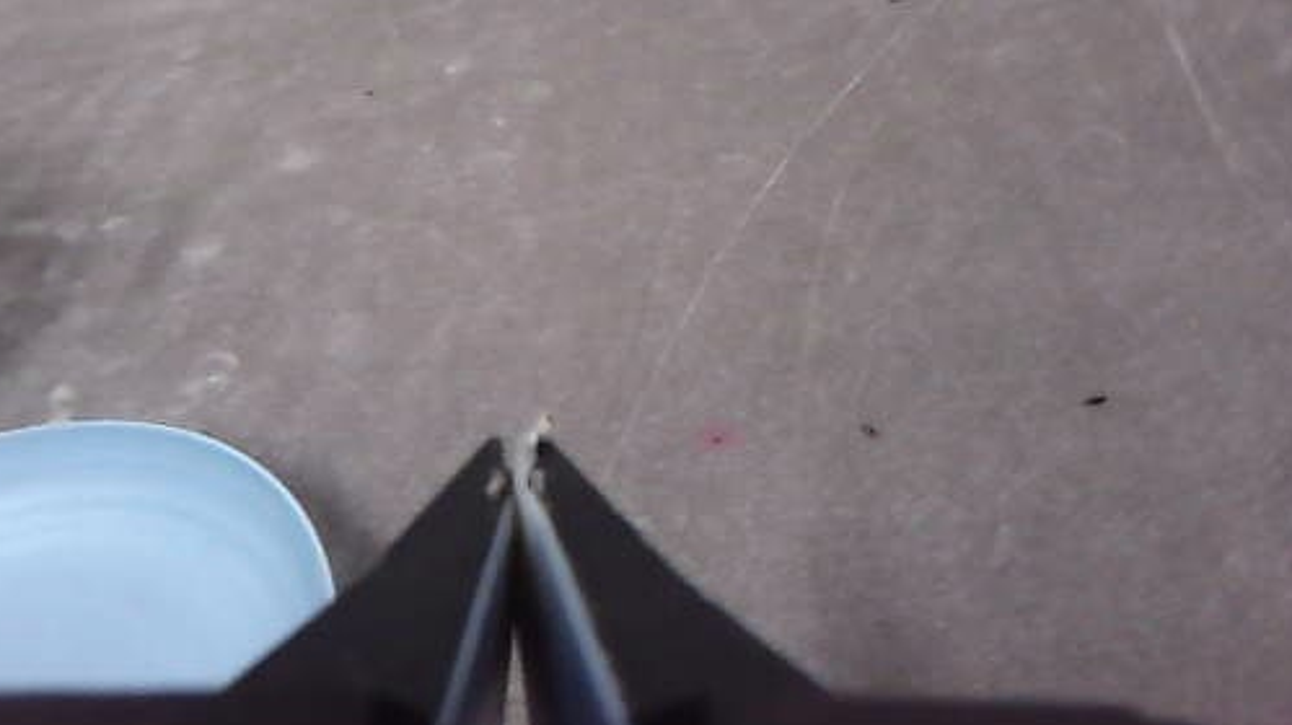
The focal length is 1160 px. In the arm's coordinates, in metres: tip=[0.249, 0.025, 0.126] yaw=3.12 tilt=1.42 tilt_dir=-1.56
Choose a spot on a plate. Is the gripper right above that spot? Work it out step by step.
Plate: at (68, 555)
Going straight down, the gripper lands: below the picture
Offset right in the picture ≈ -0.140 m
Offset up in the picture ≈ 0.121 m
Picture right, in the arm's axes = (cos(yaw), sin(yaw)) = (cos(3.12), sin(3.12)) = (-1.000, 0.022)
Picture up, in the arm's axes = (-sin(yaw), cos(yaw)) = (-0.022, -1.000)
Move = offset right · picture right + offset up · picture up = -0.140 · (-1.000, 0.022) + 0.121 · (-0.022, -1.000) = (0.137, -0.124) m
Goal = tip + move = (0.249, 0.025) + (0.137, -0.124) = (0.386, -0.099) m
Distance to move = √(0.137² + (-0.124)²) = 0.185 m
Lined up (within 0.02 m)? 0.185 ≥ 0.02, so no
